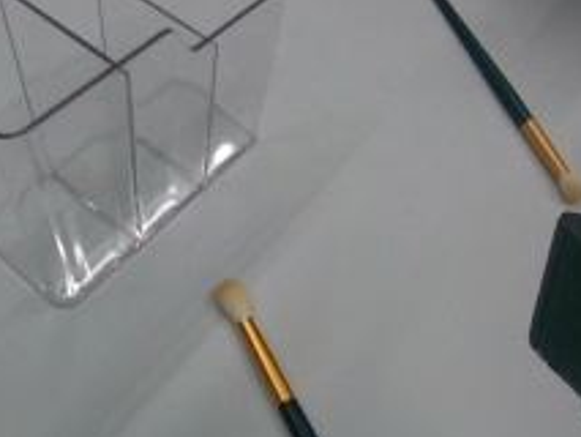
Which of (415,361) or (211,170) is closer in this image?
(415,361)

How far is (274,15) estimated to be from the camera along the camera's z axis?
8.81 inches

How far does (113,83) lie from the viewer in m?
0.164

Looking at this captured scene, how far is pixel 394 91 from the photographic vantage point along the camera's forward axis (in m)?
0.326

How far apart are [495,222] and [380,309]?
76mm

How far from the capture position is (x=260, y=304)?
0.242 metres

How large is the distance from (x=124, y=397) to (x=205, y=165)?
101mm

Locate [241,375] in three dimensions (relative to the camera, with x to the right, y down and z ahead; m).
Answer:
(-0.019, 0.060, 0.223)

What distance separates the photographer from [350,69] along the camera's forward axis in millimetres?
331

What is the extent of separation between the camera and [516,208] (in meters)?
0.293

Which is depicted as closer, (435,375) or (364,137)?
(435,375)

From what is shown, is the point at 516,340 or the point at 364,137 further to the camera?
the point at 364,137

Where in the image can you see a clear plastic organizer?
(85,105)

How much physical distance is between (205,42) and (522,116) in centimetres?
19.2

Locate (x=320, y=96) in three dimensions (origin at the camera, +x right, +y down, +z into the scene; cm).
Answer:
(1.4, -6.2, 31.6)

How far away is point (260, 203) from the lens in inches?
10.64

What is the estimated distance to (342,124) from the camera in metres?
0.307

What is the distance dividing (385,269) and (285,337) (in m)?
0.056
